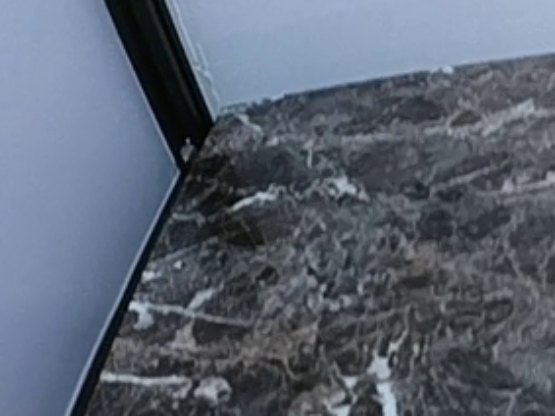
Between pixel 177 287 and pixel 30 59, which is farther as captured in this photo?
pixel 30 59

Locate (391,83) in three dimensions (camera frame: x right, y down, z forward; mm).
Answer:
(71, -79, 419)

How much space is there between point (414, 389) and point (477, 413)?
0.084ft

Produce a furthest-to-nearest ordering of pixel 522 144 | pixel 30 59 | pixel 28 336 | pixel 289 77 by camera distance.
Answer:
pixel 289 77
pixel 30 59
pixel 522 144
pixel 28 336

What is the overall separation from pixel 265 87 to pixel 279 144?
3.80 inches

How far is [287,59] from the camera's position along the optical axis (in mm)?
466

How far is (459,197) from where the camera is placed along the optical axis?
12.11 inches

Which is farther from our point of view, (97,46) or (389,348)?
(97,46)

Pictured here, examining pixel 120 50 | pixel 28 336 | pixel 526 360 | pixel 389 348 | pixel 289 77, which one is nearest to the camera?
pixel 526 360

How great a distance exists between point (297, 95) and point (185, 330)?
20.5 centimetres

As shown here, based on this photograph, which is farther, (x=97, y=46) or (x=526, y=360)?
(x=97, y=46)

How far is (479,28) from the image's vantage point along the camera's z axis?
41.9 cm

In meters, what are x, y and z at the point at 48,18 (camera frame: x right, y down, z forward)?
(-0.135, -0.109, 0.369)

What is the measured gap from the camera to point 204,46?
47.4cm

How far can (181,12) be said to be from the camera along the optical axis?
0.464 meters

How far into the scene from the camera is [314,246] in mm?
313

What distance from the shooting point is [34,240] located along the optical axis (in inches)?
12.87

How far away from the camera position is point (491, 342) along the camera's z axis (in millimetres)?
234

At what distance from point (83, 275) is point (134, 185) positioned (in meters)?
0.085

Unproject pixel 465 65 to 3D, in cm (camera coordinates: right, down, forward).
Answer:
(11.8, -9.1, 41.0)

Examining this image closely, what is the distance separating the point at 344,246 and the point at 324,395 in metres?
0.084

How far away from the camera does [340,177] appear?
0.351 m

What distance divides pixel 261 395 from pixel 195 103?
27.7 centimetres
